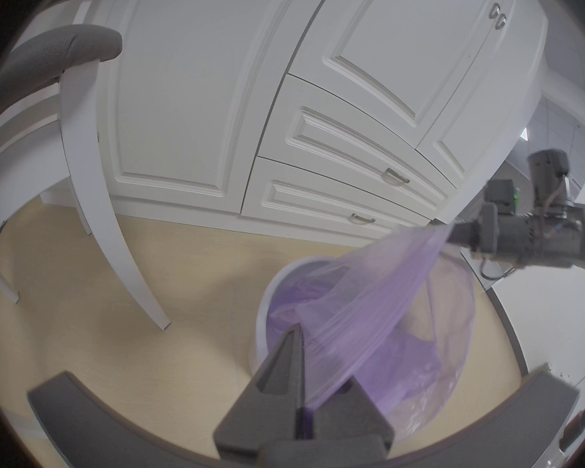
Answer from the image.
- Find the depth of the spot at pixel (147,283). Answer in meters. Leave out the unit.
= 0.330
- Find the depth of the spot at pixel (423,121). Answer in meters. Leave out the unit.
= 0.330
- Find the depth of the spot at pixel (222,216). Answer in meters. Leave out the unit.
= 0.484
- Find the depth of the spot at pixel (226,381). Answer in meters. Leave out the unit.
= 0.261
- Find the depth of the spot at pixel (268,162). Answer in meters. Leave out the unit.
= 0.382
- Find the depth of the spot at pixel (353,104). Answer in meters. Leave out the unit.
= 0.302
